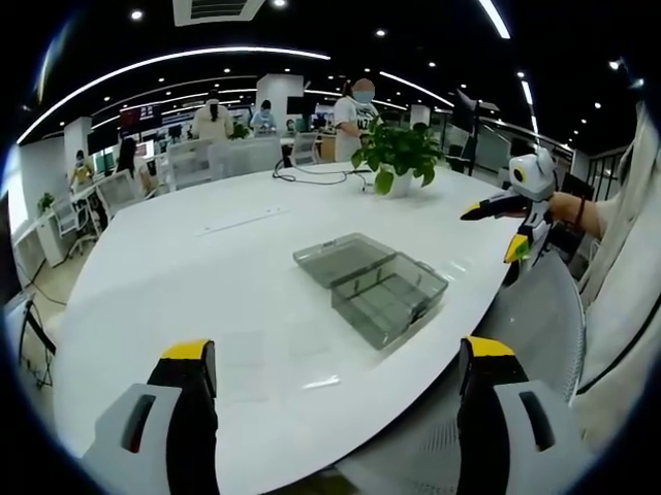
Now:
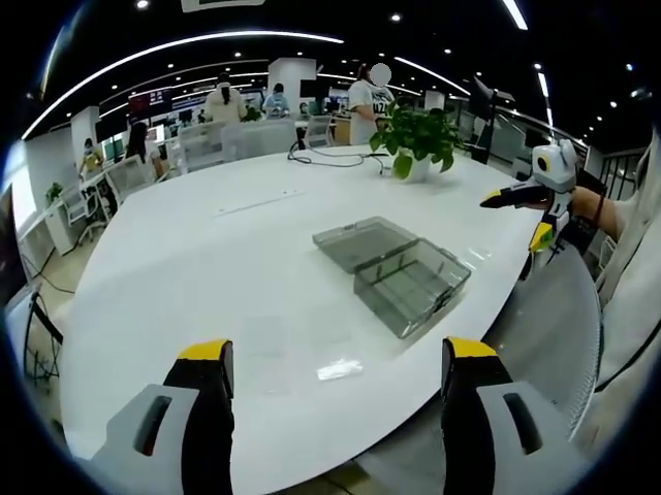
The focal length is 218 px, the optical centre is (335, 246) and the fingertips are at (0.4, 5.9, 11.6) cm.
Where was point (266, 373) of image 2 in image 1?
[248, 383]
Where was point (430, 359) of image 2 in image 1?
[407, 369]
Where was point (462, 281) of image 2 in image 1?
[438, 292]
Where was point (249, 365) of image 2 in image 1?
[232, 375]
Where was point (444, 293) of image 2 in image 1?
[420, 305]
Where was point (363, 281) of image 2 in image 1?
[339, 295]
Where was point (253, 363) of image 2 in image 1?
[236, 373]
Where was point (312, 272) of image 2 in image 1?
[292, 289]
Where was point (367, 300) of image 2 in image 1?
[344, 314]
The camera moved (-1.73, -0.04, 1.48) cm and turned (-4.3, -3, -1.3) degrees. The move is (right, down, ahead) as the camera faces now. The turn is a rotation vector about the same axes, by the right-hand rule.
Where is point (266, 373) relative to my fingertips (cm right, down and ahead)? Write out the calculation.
In image 1: (248, 383)
Lens distortion: too large to triangulate
Depth by eye ≈ 21.2 cm
Right of the camera ≈ -8.0 cm
Down from the camera ≈ 14.7 cm
Offset = (right, down, depth) − fingertips = (-8.0, 14.7, 21.2) − (0.4, 5.9, 11.6) = (-8.4, 8.8, 9.6) cm
If I closed now, would that point be between the fingertips? no
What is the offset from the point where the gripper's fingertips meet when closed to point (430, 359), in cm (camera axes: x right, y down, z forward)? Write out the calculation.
In image 1: (407, 369)
Lens distortion: too large to triangulate
Depth by eye ≈ 23.2 cm
Right of the camera ≈ 12.1 cm
Down from the camera ≈ 14.4 cm
Offset = (right, down, depth) − fingertips = (12.1, 14.4, 23.2) − (0.4, 5.9, 11.6) = (11.7, 8.5, 11.6) cm
If I closed now, would that point be between the fingertips? no
